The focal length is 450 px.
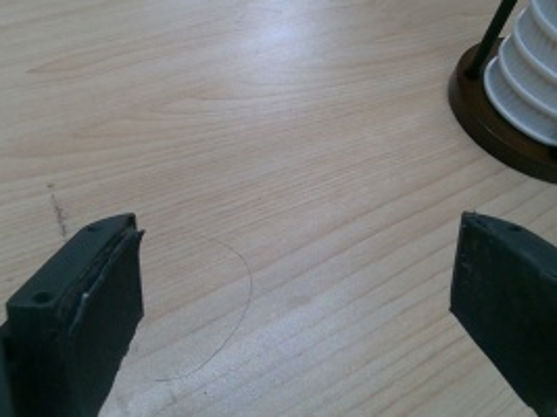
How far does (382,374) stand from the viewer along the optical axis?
0.165 meters

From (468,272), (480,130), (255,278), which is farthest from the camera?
(480,130)

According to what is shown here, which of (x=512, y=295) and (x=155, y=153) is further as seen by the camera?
(x=155, y=153)

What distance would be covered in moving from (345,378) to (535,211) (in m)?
0.127

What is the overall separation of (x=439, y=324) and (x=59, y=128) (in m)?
0.191

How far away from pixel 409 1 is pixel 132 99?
0.669 feet

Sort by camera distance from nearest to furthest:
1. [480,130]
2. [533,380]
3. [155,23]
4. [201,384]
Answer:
[533,380] → [201,384] → [480,130] → [155,23]

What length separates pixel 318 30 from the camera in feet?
0.926

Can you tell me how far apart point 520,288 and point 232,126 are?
0.169 m

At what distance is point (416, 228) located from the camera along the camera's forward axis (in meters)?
0.205

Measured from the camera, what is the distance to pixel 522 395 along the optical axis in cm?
8.1

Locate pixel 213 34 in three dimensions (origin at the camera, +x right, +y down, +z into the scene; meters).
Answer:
(-0.039, -0.104, 0.268)

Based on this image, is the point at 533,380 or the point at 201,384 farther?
the point at 201,384

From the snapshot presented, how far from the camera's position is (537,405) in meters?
0.077

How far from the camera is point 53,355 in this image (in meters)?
0.061

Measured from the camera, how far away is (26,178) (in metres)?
0.192

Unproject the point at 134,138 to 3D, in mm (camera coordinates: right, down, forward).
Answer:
(-70, -34, 214)

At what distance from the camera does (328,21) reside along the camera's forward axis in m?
0.289

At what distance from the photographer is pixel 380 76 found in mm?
264

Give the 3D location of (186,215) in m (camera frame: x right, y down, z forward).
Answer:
(-0.040, 0.003, 0.193)

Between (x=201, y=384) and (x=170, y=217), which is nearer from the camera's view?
(x=201, y=384)

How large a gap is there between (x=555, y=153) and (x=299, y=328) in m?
0.154

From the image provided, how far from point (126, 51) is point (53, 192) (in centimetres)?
10.2
